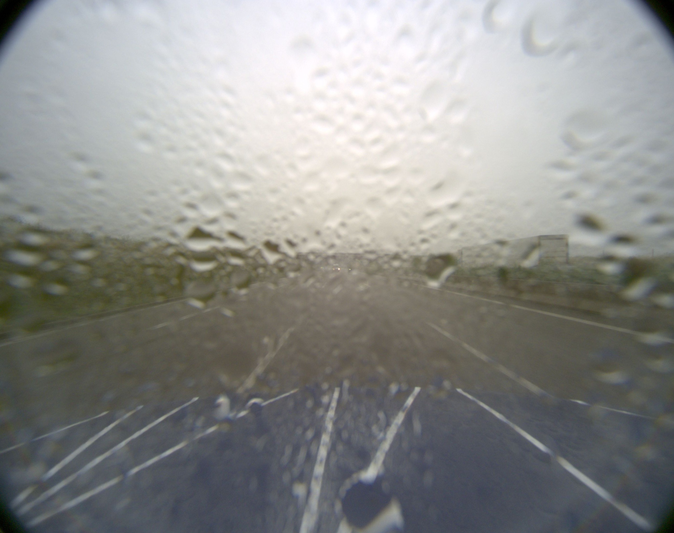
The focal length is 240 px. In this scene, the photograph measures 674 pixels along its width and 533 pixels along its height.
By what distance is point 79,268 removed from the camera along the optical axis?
13.8 metres

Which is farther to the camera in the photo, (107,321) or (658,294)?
(107,321)

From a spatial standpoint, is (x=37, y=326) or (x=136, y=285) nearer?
(x=37, y=326)

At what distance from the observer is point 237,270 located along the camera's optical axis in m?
34.4

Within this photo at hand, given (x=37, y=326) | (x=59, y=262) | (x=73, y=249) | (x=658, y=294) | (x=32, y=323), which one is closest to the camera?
(x=658, y=294)

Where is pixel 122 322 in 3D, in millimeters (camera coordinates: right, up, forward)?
(-7338, -1813, 8034)

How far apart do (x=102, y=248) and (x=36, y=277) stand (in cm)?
802

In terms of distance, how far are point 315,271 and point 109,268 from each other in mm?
18718

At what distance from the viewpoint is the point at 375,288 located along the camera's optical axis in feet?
54.9

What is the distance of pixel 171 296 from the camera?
1429 centimetres

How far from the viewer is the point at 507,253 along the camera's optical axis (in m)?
25.8

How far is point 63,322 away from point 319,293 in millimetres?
10731

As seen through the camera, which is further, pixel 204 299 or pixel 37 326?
pixel 204 299

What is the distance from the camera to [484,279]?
12.1 metres

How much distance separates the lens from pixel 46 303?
34.1 ft

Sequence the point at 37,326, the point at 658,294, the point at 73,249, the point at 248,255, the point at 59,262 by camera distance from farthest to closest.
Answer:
the point at 248,255, the point at 73,249, the point at 59,262, the point at 37,326, the point at 658,294

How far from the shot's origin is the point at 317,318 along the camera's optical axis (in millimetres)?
7589

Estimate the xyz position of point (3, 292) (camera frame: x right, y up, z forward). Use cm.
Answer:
(-1367, -94, 966)

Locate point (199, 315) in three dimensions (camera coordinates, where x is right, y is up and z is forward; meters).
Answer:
(-5.19, -1.73, 8.87)

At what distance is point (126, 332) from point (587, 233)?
29907mm

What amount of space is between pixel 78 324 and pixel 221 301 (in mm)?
5281

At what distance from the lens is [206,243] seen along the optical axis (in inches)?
1601

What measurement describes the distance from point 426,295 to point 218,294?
44.6 ft
